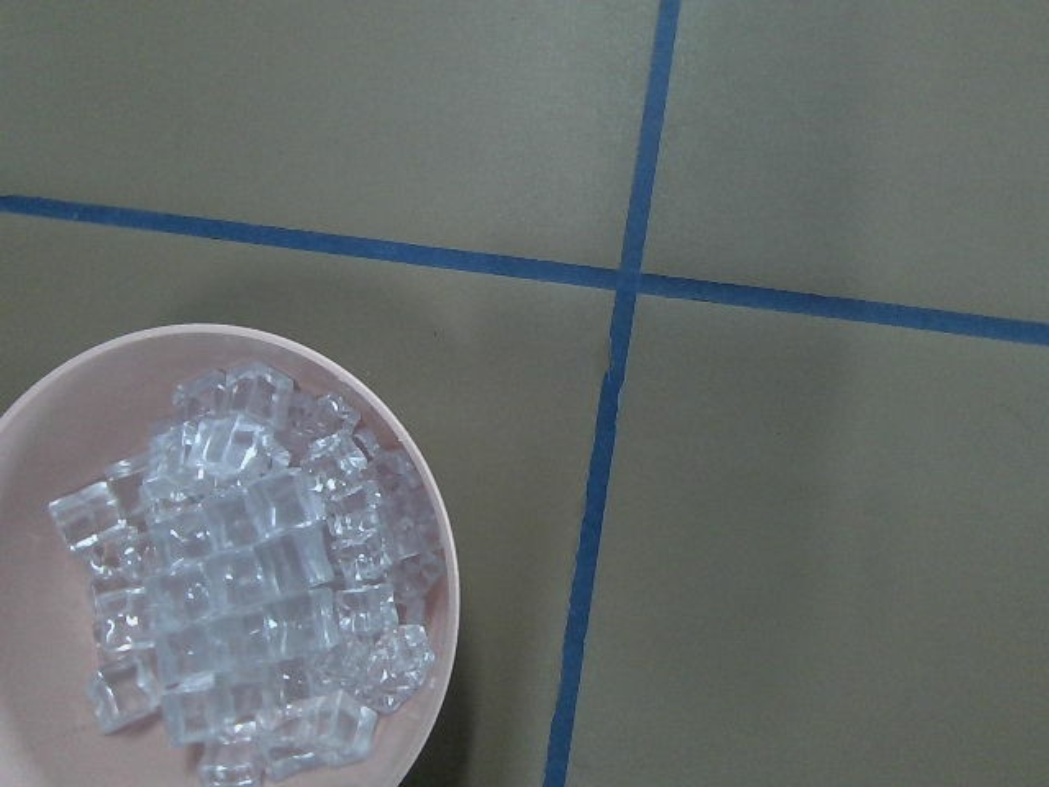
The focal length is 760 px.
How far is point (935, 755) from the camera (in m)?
0.337
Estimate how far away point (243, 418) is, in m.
0.318
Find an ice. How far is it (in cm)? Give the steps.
Pixel: (122, 689)
Endpoints: (92, 705), (155, 677)
Apparent size = √((155 - 92)² + (705 - 677)²) = 69 px
Actual size ≈ 2.9 cm
Distance = focal length × actual size / apparent size = 760 × 2.9 / 69 = 31.9 cm
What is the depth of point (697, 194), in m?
0.369
